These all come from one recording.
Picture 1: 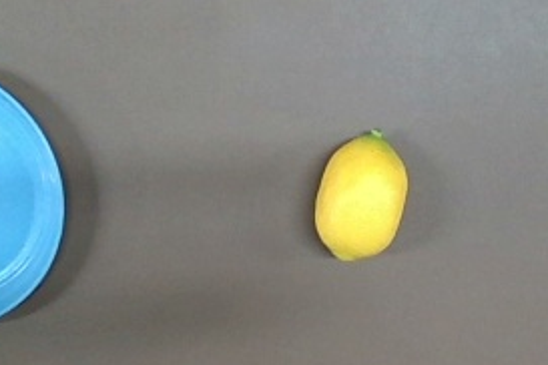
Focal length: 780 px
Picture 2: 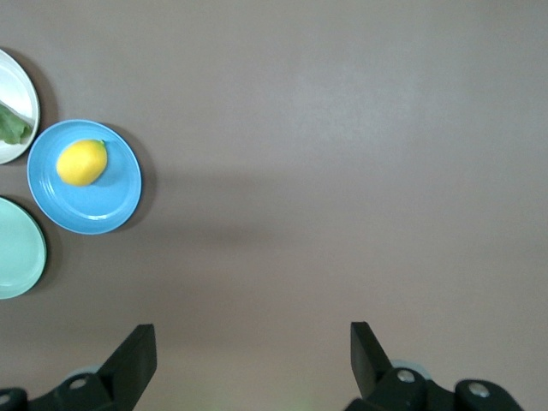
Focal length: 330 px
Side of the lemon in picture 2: left.
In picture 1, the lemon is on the right.
